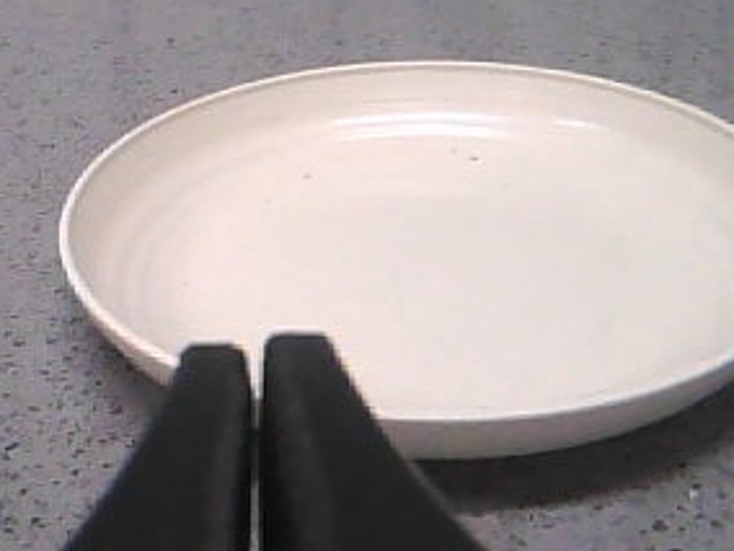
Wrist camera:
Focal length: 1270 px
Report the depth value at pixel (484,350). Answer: 32.2 centimetres
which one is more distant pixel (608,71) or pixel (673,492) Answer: pixel (608,71)
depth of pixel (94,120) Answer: 46.9 centimetres
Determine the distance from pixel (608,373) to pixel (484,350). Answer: 2.9 centimetres
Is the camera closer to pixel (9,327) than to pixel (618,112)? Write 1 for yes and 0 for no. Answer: 1
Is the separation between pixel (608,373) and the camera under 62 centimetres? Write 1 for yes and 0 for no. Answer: 1
